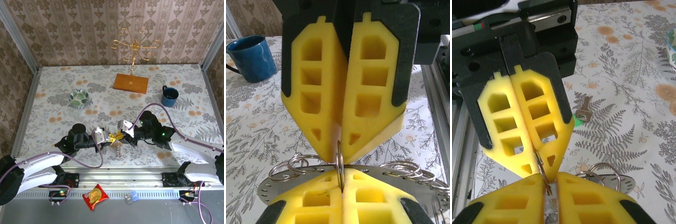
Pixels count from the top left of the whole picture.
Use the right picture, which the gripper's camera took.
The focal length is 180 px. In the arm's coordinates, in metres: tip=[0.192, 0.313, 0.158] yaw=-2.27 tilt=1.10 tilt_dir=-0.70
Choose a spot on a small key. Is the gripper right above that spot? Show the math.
Small key: at (583, 108)
Spot straight below the gripper: (550, 220)
Gap right in the image ≈ 0.058 m
Gap up in the image ≈ 0.158 m
Image right, in the arm's axes = (cos(yaw), sin(yaw)) = (cos(-2.27), sin(-2.27)) = (-0.644, -0.765)
Image up, in the arm's axes = (-sin(yaw), cos(yaw)) = (0.765, -0.644)
Move = gap right * image right + gap up * image up = 0.058 * (-0.644, -0.765) + 0.158 * (0.765, -0.644) = (0.084, -0.146) m
New position = tip + move = (0.192, 0.313) + (0.084, -0.146) = (0.276, 0.167) m
Length of the move = sqrt(0.084^2 + (-0.146)^2) = 0.168 m
Lined up (within 0.02 m)? 0.168 >= 0.02, so no
